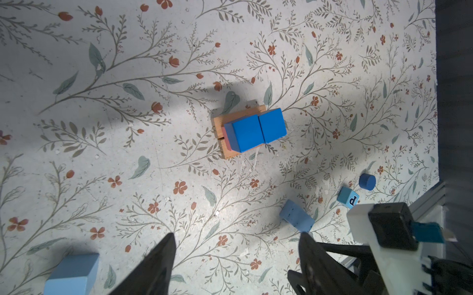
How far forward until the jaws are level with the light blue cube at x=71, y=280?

approx. 25 mm

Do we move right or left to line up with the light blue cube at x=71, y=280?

left

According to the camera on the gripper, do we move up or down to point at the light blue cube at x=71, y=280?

down

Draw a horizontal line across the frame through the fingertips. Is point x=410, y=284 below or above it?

below

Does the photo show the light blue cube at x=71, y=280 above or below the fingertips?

below

